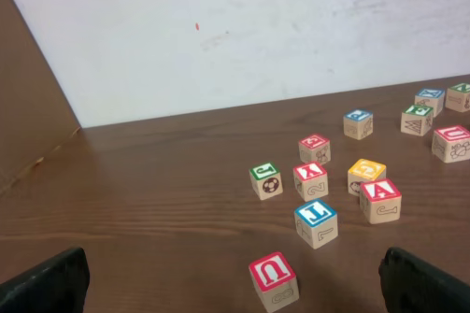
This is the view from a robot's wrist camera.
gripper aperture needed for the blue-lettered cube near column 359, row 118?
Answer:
The blue-lettered cube near column 359, row 118: about 3.8 centimeters.
